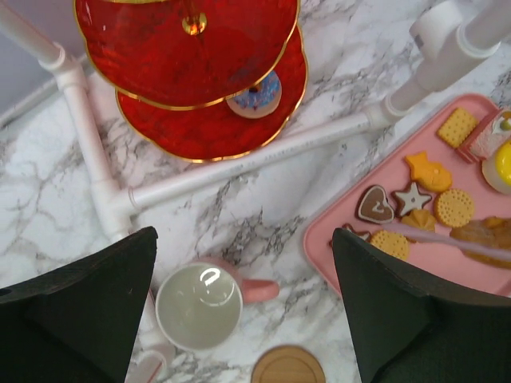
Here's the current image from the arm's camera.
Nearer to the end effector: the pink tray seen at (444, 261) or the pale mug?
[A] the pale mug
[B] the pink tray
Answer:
[A] the pale mug
